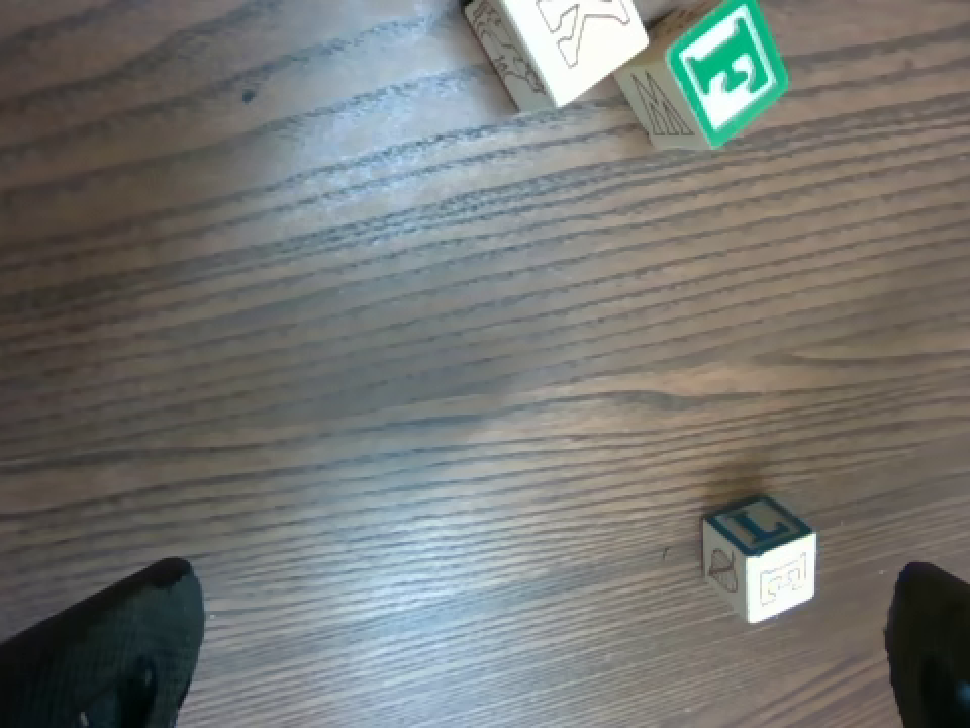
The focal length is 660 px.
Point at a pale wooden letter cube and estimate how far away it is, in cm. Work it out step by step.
Position in the image: (760, 544)
Edges: (706, 579), (815, 536)
Size in the image = √((815 − 706)² + (579 − 536)²) = 117 px
Real size ≈ 4.5 cm
Depth = focal length × real size / size in the image = 660 × 4.5 / 117 = 25.4 cm
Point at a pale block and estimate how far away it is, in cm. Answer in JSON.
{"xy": [706, 79], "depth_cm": 16.8}
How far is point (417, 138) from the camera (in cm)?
17.7
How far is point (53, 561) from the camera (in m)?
0.18
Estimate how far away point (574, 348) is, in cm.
21.3
